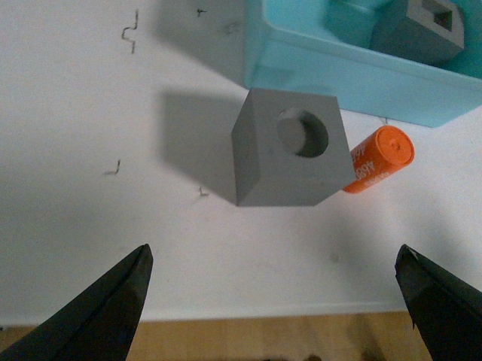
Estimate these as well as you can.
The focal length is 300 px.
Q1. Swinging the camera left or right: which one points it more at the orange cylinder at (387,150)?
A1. right

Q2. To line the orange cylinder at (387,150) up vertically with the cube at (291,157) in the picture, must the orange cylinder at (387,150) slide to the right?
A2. no

